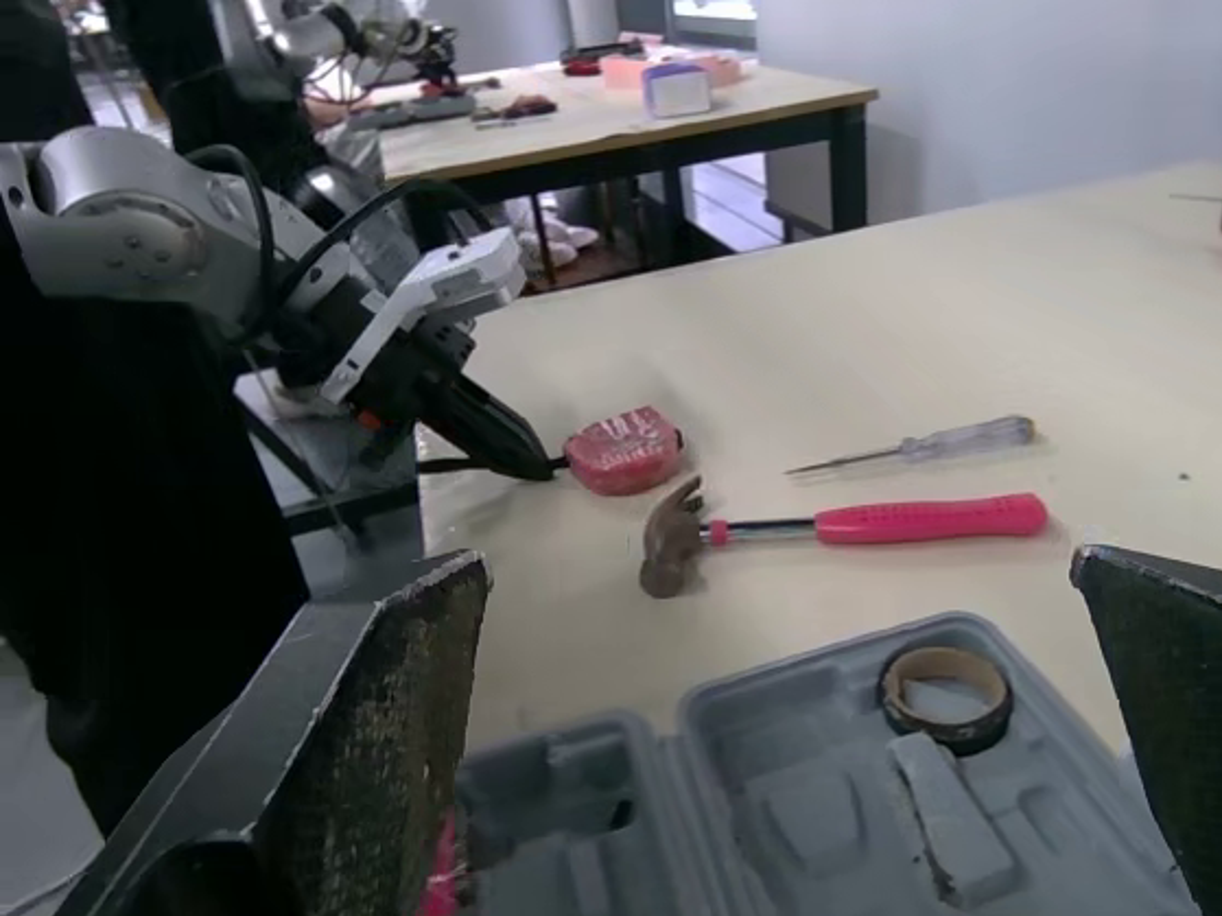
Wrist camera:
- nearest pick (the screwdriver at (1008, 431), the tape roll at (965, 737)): tape roll
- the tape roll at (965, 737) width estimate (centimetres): 4.4
